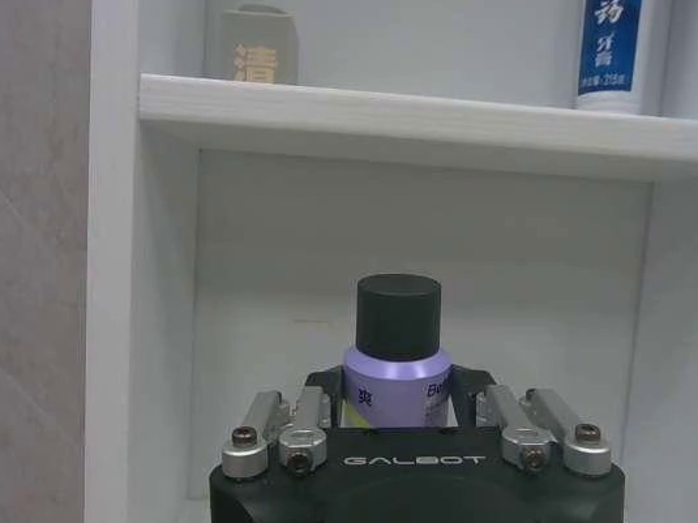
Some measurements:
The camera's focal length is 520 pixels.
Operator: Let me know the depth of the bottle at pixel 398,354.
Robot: about 0.196 m
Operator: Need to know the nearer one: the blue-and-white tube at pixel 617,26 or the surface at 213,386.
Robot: the blue-and-white tube at pixel 617,26
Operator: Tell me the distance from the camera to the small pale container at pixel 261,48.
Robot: about 0.234 m
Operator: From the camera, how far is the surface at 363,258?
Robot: about 0.303 m
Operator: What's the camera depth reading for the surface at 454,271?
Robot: about 0.305 m
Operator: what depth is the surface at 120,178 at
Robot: about 0.197 m
